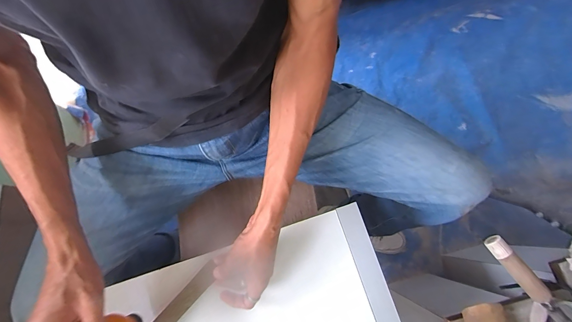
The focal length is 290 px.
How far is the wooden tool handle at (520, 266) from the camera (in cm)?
44.9
